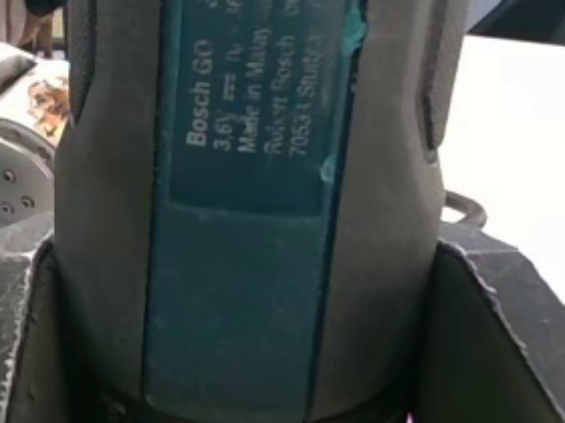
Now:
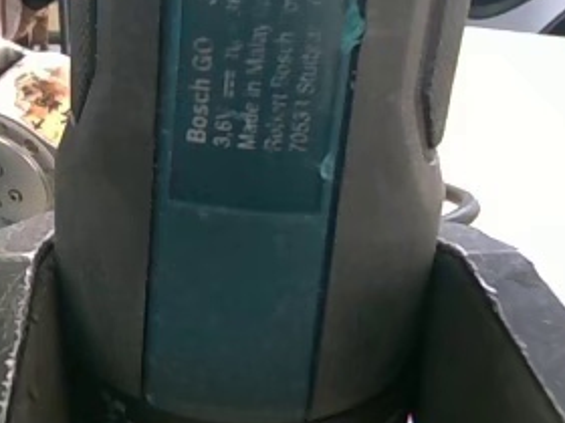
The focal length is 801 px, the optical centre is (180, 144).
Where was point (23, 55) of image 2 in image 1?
[35, 63]
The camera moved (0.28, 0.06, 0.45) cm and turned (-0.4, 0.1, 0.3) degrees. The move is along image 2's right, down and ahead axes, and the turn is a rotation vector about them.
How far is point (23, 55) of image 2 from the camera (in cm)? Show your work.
Same point in image 1: (35, 63)
Lens distortion: small
Without the rotation = (35, 63) rotated by (0.4, -0.1, -0.3) degrees = (33, 58)
Shift in x = 33 - 23 = 10 px
Pixels from centre = 33 - 180 = -147 px
Depth = (focal length * move right - pixels from centre * move ahead) / shift = (801 * 0.28 - (-147) * 0.45) / 10 = (224.28 - (-66.15)) / 10 = 290.43 / 10 = 29.0 cm
